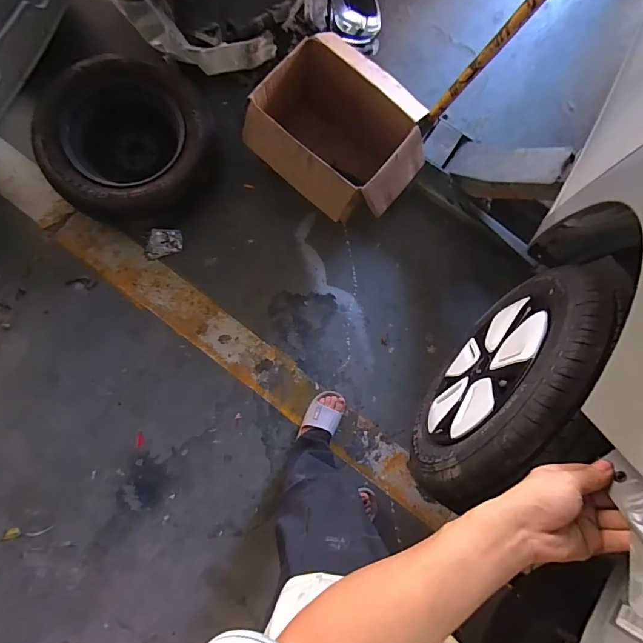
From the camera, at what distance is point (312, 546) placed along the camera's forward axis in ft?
1.727

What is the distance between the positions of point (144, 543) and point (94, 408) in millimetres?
427

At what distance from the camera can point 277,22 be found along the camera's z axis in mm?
1292

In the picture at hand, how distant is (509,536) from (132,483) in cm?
112.7

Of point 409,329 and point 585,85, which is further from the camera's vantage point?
point 585,85

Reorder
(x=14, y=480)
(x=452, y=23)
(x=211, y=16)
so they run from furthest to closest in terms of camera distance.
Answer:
1. (x=452, y=23)
2. (x=211, y=16)
3. (x=14, y=480)

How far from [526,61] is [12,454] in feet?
7.099

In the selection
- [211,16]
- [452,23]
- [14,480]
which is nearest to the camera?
[14,480]

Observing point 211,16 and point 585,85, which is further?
point 585,85

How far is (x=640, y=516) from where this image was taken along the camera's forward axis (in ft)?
1.089

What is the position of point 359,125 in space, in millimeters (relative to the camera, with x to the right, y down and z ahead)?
(119, -607, 1182)

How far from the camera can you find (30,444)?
110.6 centimetres

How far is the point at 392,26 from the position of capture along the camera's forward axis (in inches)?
56.69

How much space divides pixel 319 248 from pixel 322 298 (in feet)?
0.557

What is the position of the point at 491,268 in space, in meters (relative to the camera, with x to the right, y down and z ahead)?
(0.592, -0.184, 1.329)

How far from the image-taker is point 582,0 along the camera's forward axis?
1519mm

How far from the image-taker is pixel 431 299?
1.271 meters

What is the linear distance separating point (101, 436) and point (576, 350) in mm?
1216

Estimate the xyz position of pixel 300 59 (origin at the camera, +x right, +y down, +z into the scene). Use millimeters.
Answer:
(-58, -745, 1089)

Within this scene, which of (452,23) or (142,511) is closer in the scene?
(142,511)

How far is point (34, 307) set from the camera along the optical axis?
1.141 m

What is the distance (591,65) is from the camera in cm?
150.1

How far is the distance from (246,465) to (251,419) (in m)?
0.139
